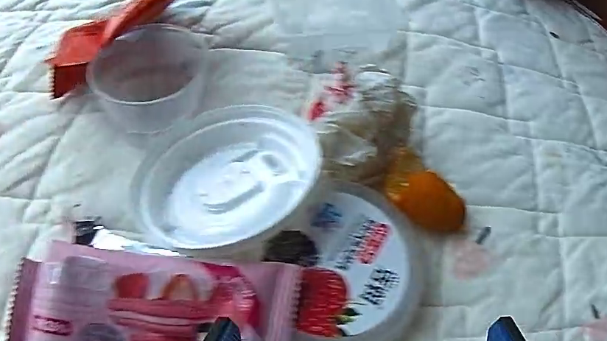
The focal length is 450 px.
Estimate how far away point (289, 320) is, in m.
0.185
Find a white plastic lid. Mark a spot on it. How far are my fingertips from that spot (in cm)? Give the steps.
Where the fingertips would meet: pixel (359, 327), depth: about 13.1 cm
White plastic lid: pixel (233, 171), depth: about 22.4 cm
Forward = object depth - fingertip depth = 22.4 - 13.1 = 9.3 cm
Right of the fingertips: about -6.4 cm
Down from the fingertips: about -5.4 cm
Distance = sqrt(forward^2 + right^2 + down^2) = sqrt(9.3^2 + (-6.4)^2 + (-5.4)^2) = 12.5 cm
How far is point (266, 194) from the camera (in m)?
0.214
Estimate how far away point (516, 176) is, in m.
0.281
